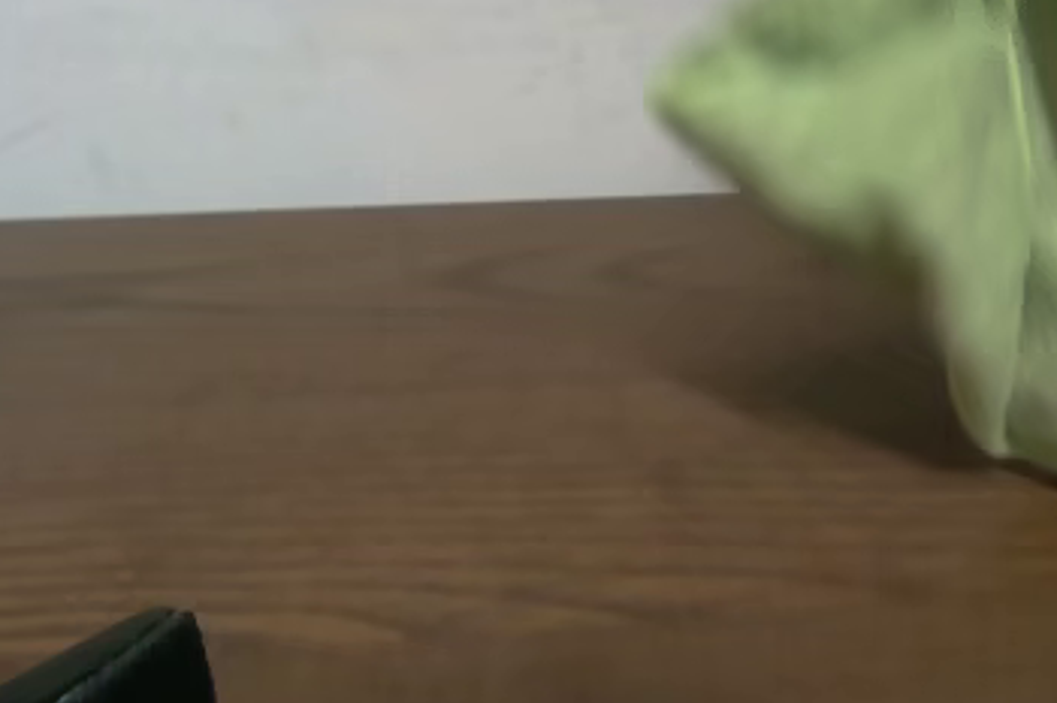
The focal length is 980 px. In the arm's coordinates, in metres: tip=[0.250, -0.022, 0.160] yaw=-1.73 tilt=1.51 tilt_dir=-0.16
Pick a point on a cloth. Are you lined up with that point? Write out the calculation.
Cloth: at (1037, 227)
Spot straight below the gripper: below the picture
Error right in the picture ≈ 0.133 m
Error up in the picture ≈ 0.238 m
Picture right, in the arm's axes = (cos(yaw), sin(yaw)) = (cos(-1.73), sin(-1.73)) = (-0.159, -0.987)
Picture up, in the arm's axes = (-sin(yaw), cos(yaw)) = (0.987, -0.159)
Move = error right × picture right + error up × picture up = 0.133 × (-0.159, -0.987) + 0.238 × (0.987, -0.159) = (0.214, -0.169) m
New position = tip + move = (0.250, -0.022) + (0.214, -0.169) = (0.464, -0.191) m
Length of the move = √(0.214² + (-0.169)²) = 0.273 m
Lined up (within 0.02 m)? 0.273 ≥ 0.02, so no
